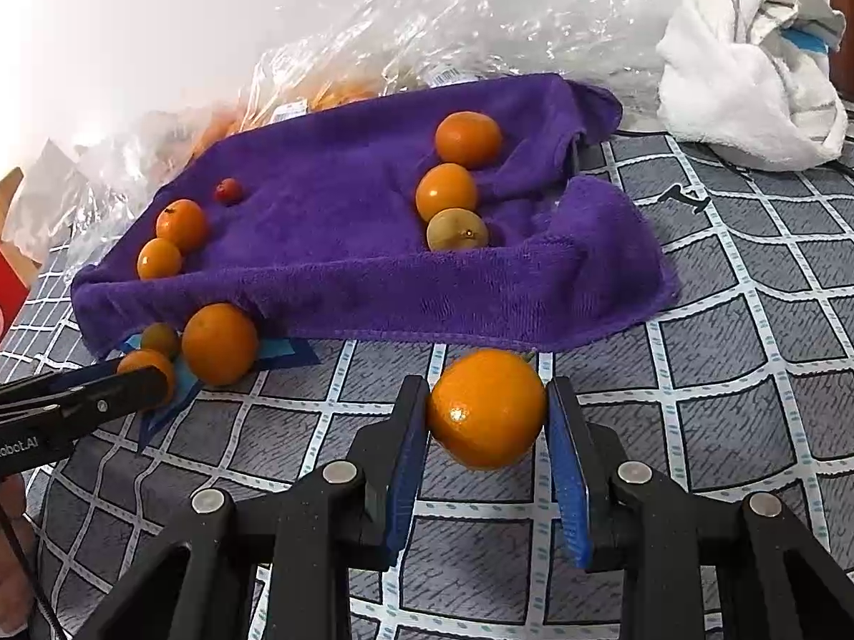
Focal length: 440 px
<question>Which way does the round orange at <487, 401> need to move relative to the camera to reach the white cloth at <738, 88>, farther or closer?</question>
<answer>farther</answer>
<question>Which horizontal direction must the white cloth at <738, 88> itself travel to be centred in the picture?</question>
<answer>left</answer>
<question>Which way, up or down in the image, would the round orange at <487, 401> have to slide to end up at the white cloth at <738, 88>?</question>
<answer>up</answer>
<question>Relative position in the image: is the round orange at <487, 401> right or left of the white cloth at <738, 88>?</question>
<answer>left</answer>
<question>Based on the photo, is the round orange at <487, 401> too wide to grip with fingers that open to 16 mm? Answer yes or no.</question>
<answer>yes</answer>
